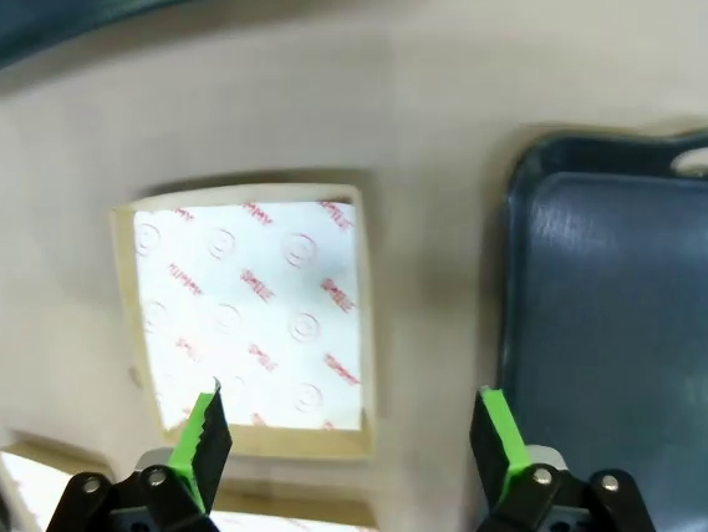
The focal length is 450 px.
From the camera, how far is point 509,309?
20.7 centimetres

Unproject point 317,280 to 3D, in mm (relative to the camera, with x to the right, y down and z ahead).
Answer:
(-19, 8, 235)

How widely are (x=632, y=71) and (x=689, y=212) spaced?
8.3 cm

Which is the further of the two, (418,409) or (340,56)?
(418,409)

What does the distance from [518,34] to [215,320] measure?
0.22 metres

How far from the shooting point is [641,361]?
225 millimetres

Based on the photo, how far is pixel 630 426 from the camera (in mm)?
236

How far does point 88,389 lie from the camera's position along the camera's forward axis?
277 millimetres

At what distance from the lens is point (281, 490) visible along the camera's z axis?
279 millimetres

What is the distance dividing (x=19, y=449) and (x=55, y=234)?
212 mm

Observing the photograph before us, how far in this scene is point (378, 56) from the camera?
20.5 centimetres

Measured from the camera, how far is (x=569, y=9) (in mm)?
187

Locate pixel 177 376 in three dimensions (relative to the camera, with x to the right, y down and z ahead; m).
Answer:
(-0.110, 0.069, 0.261)

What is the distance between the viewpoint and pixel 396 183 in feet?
0.72

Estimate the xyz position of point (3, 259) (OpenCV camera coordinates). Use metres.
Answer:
(-0.255, -0.006, 0.259)

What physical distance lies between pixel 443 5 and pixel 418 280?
14.2cm

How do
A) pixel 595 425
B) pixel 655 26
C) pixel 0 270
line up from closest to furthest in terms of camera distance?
pixel 655 26 → pixel 595 425 → pixel 0 270

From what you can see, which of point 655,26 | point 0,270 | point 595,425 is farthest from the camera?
point 0,270

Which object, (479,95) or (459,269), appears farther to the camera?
(459,269)

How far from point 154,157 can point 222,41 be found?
2.87 inches

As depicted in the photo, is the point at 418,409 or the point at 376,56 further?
the point at 418,409

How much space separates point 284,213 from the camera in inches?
8.94

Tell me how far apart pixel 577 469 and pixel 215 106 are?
1.005 feet
